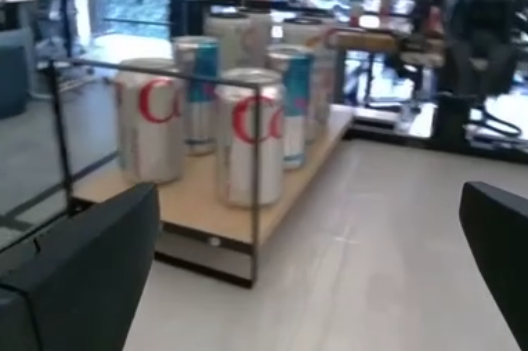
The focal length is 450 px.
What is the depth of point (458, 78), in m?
0.517
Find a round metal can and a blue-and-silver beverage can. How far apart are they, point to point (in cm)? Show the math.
Round metal can: at (196, 49), depth ~ 51.4 cm
Blue-and-silver beverage can: at (290, 58), depth ~ 47.0 cm
Difference across the image ~ 10.7 cm
Depth difference = 51.4 - 47.0 = 4.4 cm
Straight-line distance = sqrt(difference across the image**2 + depth difference**2) = sqrt(10.7**2 + 4.4**2) = 11.6 cm
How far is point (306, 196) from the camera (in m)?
0.557
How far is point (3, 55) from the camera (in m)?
2.970
